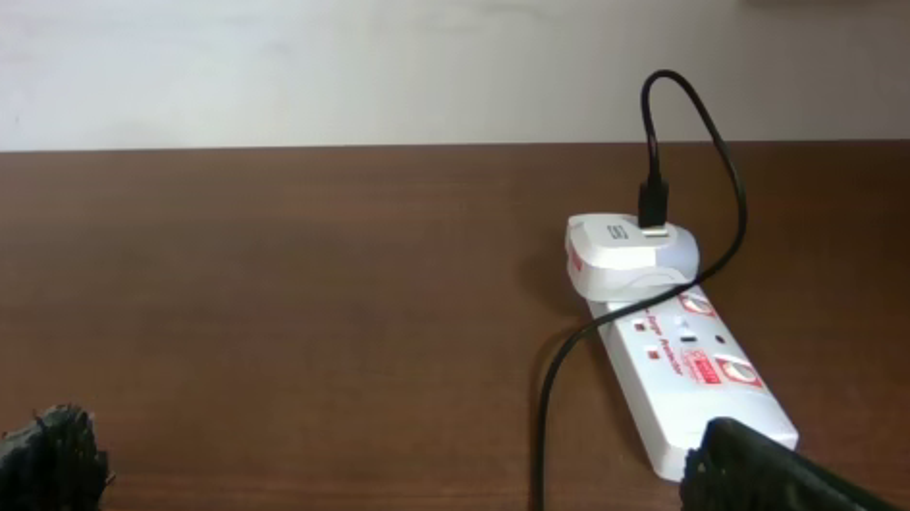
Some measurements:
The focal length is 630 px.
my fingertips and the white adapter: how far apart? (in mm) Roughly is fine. 260 mm
